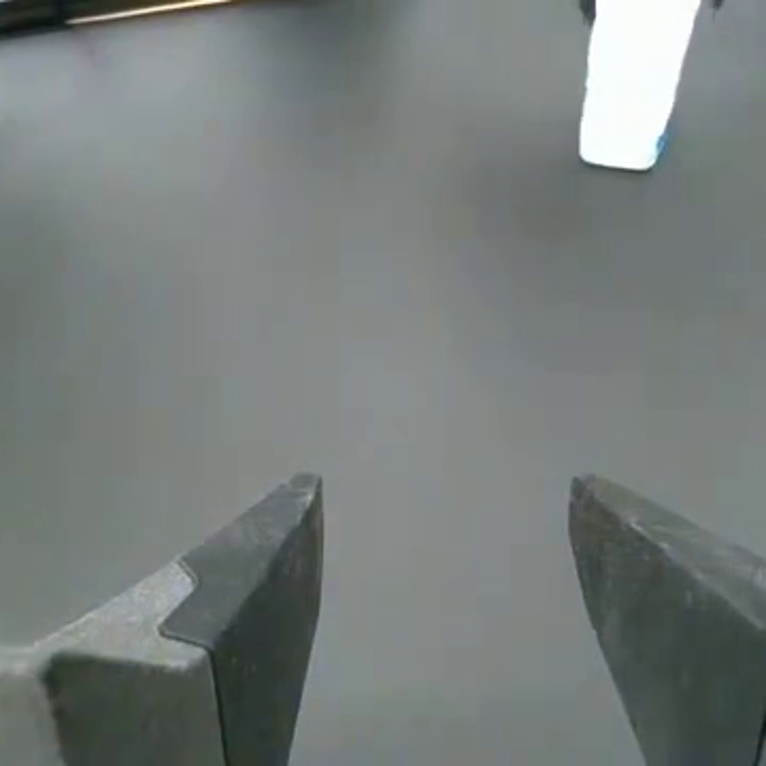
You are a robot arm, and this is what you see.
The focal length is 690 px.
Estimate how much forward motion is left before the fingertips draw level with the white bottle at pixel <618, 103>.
About 22.6 cm along the axis.

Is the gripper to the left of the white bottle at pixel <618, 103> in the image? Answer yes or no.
yes

